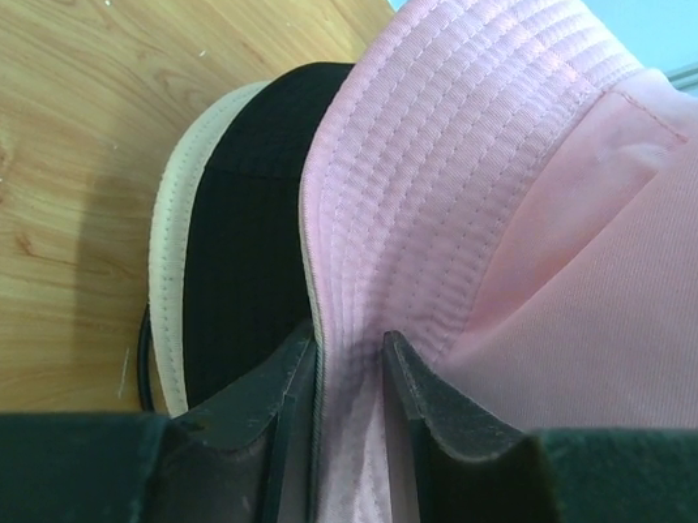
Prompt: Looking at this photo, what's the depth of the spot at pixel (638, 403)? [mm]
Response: 132

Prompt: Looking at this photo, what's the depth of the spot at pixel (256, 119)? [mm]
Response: 203

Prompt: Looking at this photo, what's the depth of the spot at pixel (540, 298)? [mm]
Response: 150

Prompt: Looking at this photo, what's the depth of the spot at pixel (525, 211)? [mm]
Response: 169

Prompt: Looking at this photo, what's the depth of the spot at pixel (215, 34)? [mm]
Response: 332

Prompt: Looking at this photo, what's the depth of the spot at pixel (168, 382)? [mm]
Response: 167

